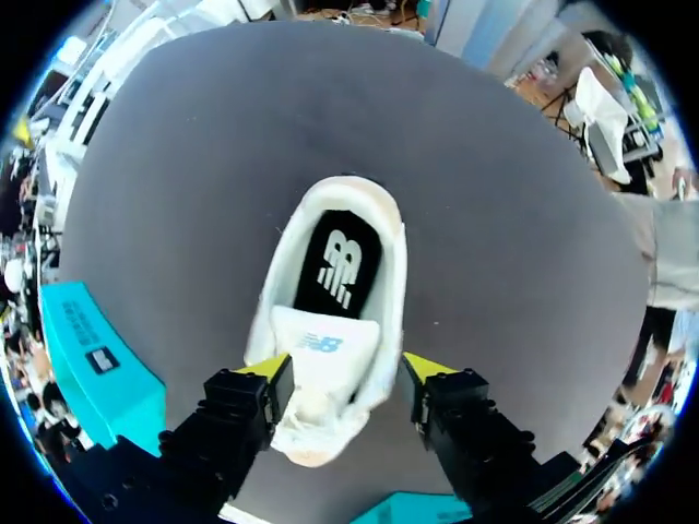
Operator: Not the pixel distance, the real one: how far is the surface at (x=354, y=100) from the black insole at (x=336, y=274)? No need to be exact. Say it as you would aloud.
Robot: twenty centimetres
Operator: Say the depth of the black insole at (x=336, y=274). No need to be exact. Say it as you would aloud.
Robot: eighteen centimetres
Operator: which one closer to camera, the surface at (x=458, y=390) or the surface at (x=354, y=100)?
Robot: the surface at (x=458, y=390)
